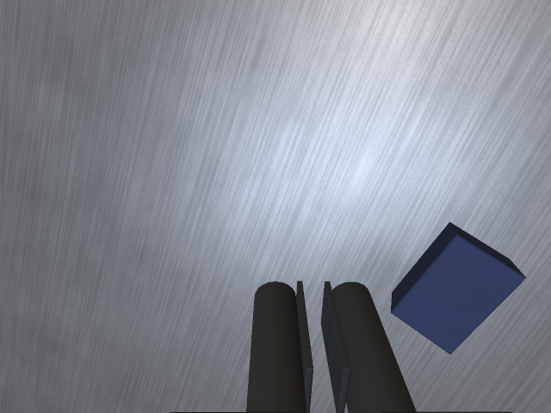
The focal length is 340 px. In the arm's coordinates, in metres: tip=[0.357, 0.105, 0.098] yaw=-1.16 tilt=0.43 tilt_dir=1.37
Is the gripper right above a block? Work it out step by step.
Block: at (454, 287)
Spot straight below the gripper: (352, 228)
Error right in the picture ≈ 0.039 m
Error up in the picture ≈ -0.013 m
Picture right, in the arm's axes = (cos(yaw), sin(yaw)) = (cos(-1.16), sin(-1.16)) = (0.399, -0.917)
Picture up, in the arm's axes = (-sin(yaw), cos(yaw)) = (0.917, 0.399)
Move = error right × picture right + error up × picture up = 0.039 × (0.399, -0.917) + (-0.013) × (0.917, 0.399) = (0.004, -0.041) m
New position = tip + move = (0.357, 0.105) + (0.004, -0.041) = (0.361, 0.064) m
Distance to move = √(0.004² + (-0.041)²) = 0.041 m
Lined up (within 0.02 m)? 0.041 ≥ 0.02, so no
